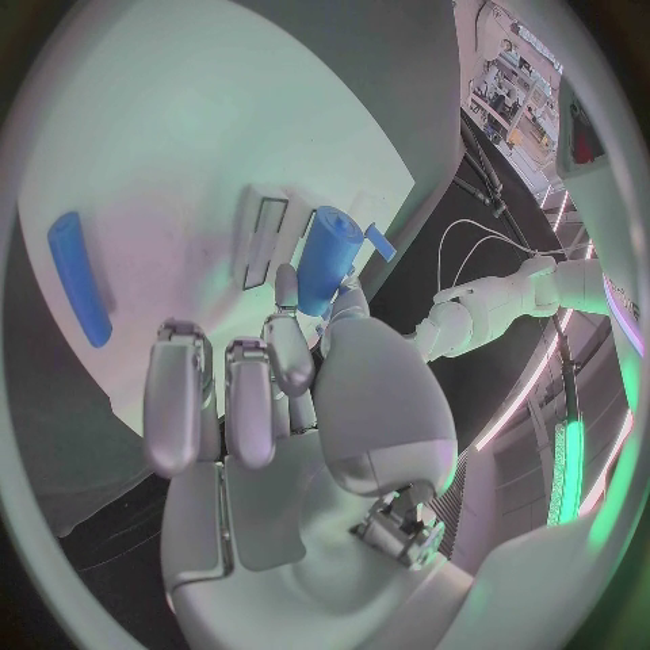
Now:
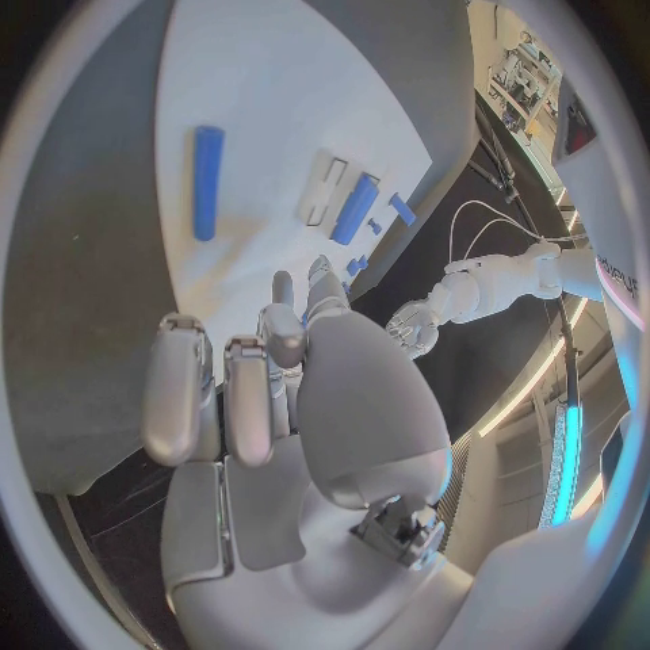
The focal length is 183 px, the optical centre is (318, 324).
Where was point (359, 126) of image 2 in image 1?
[306, 145]
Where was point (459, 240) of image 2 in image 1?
[447, 264]
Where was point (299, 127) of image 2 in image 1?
[203, 165]
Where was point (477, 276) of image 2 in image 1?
[469, 305]
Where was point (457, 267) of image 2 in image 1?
[446, 296]
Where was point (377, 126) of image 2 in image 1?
[335, 143]
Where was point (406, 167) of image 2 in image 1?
[383, 192]
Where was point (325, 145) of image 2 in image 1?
[254, 180]
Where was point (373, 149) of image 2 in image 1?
[333, 175]
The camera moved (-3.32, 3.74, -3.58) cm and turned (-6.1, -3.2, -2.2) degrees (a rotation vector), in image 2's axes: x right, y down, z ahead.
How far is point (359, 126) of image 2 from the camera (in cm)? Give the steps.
Match in image 1: (306, 145)
Lens distortion: too large to triangulate
Estimated depth ≈ 11.6 cm
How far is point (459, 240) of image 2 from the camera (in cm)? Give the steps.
Match in image 1: (447, 264)
Lens distortion: too large to triangulate
Estimated depth ≈ 56.5 cm
